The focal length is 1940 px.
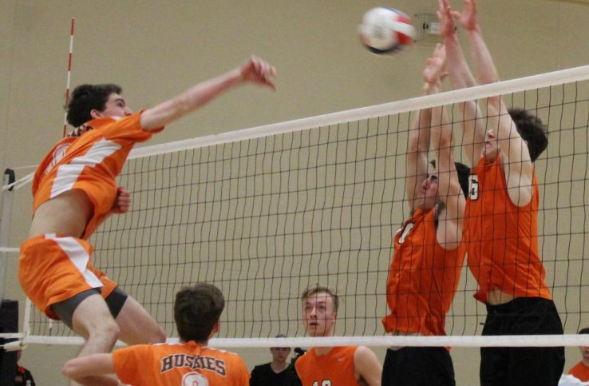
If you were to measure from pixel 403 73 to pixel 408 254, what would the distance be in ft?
54.1

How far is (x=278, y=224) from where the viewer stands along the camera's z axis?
81.3ft

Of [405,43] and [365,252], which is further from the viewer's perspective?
[365,252]

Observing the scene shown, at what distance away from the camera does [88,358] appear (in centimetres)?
899

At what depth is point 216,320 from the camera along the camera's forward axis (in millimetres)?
9363

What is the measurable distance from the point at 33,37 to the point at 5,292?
135 inches

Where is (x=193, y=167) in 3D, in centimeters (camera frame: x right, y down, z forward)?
(-122, -31, 2349)

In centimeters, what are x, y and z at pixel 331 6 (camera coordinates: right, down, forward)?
(52, -259, 2699)

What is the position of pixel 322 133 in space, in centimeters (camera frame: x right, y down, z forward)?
(35, -75, 2437)

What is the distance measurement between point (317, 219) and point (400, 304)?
14.9 meters

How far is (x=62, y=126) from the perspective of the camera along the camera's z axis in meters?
24.2

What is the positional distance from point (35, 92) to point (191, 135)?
2238 millimetres

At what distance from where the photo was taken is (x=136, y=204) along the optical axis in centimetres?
2364

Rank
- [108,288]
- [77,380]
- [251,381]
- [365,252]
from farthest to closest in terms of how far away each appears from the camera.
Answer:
1. [365,252]
2. [251,381]
3. [108,288]
4. [77,380]

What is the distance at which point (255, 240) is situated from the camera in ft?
83.9

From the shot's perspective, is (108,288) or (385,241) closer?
(108,288)

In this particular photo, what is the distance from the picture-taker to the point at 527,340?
9.52 meters

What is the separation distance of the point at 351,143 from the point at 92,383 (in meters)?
17.1

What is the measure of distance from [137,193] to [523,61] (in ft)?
22.7

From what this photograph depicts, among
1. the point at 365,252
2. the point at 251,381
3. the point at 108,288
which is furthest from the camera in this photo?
the point at 365,252

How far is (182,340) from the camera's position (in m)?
9.33

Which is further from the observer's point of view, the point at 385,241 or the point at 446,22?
the point at 385,241

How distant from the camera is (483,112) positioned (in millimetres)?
26292
